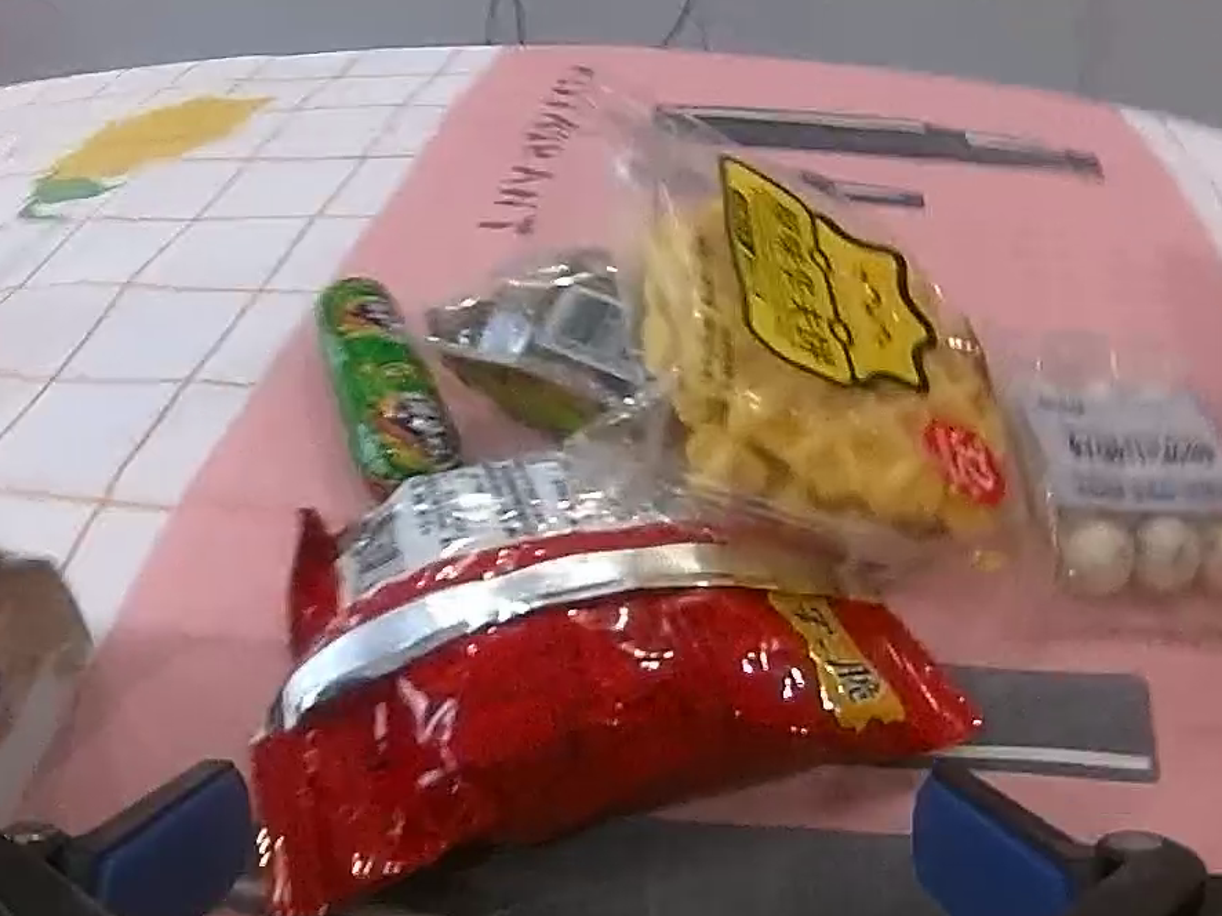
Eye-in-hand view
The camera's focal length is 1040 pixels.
Determine the length of the red-edged bag. Give it in mm. Answer: roughly 102 mm
What distance separates the red-edged bag from the camera? Give it in mm. Answer: roughly 159 mm
